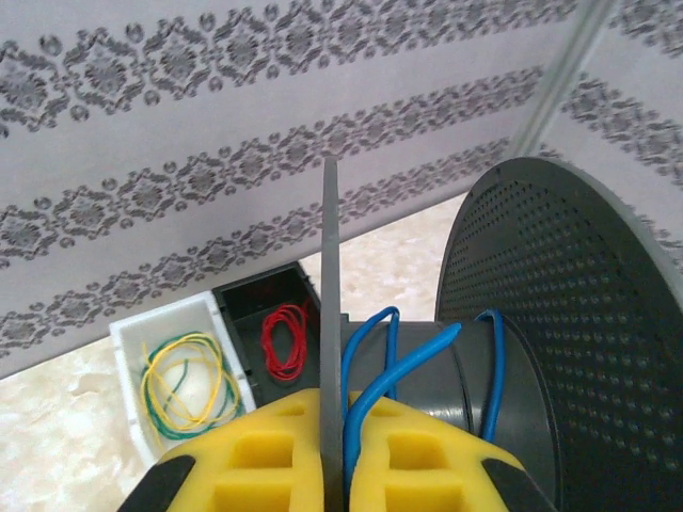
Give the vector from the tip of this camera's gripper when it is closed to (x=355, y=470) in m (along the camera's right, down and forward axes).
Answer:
(0.002, -0.003, -0.032)

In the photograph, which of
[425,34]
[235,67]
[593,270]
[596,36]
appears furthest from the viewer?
[596,36]

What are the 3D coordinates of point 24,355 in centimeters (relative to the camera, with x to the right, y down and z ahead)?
(-37.9, 11.7, 50.6)

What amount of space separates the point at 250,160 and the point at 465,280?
35.4 centimetres

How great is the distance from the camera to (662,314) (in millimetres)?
83

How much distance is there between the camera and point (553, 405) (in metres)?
0.125

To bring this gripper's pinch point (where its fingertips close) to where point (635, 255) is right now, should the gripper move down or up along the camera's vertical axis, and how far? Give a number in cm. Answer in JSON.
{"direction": "up", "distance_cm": 3.5}

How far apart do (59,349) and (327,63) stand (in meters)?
0.479

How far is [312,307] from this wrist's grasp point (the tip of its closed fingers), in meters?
0.453

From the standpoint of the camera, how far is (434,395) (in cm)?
13.1

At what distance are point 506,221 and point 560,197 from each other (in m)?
0.034

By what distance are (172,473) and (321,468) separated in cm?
2.2

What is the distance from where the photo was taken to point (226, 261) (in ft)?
1.924

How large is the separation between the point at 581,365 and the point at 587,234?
36 millimetres

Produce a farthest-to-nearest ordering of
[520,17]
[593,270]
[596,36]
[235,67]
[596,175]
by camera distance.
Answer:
[596,175]
[596,36]
[520,17]
[235,67]
[593,270]

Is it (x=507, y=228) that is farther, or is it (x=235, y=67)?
(x=235, y=67)

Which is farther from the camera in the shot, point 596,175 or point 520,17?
point 596,175

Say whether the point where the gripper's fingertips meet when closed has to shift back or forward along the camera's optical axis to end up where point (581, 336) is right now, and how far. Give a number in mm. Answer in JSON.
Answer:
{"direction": "forward", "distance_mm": 19}

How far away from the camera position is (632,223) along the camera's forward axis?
0.305 ft

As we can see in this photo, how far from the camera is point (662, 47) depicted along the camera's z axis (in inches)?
21.56

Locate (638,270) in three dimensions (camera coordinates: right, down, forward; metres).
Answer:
(0.065, 0.002, 0.089)

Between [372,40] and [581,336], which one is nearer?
[581,336]

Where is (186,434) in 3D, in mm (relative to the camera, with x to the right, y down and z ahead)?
(-167, 197, 469)

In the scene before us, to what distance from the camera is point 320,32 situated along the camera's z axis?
1.361 feet

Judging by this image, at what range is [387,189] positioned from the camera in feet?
2.209

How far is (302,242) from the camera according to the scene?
65.0cm

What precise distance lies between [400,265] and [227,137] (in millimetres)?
349
